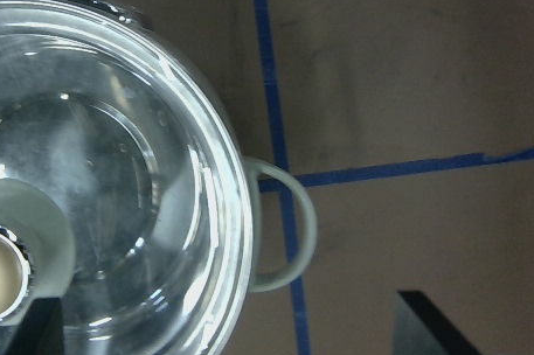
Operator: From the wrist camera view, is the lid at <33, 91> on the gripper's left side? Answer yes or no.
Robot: Yes
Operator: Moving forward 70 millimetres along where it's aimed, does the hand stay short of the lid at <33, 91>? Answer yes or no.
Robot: Yes
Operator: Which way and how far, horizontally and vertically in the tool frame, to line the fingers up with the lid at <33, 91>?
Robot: 102 millimetres left; 52 millimetres up
